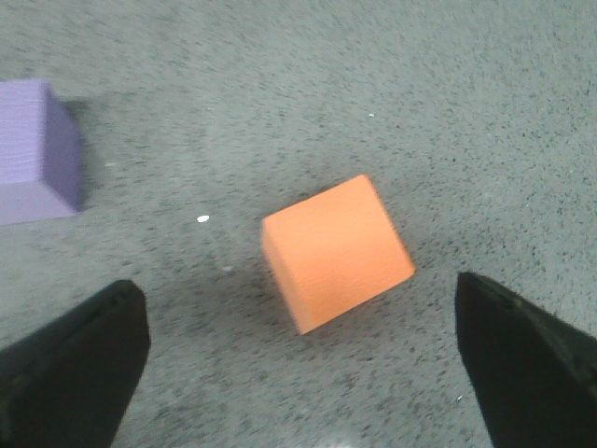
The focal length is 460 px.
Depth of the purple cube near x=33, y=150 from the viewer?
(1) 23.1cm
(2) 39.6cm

(1)

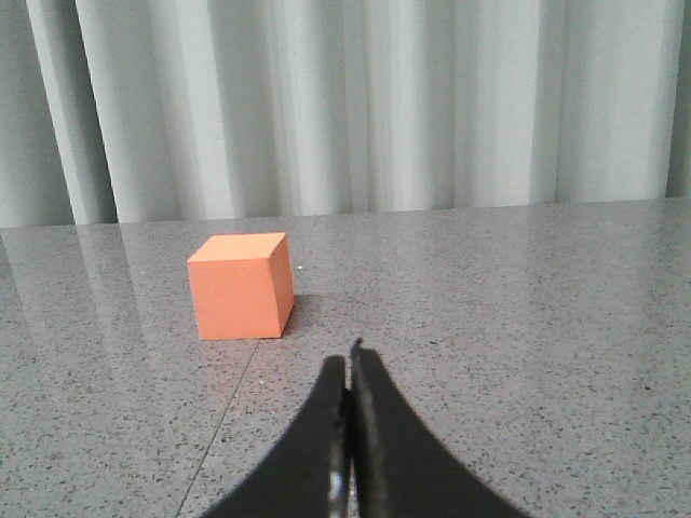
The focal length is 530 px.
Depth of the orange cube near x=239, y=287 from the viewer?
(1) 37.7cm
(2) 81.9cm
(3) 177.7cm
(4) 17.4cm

(1)

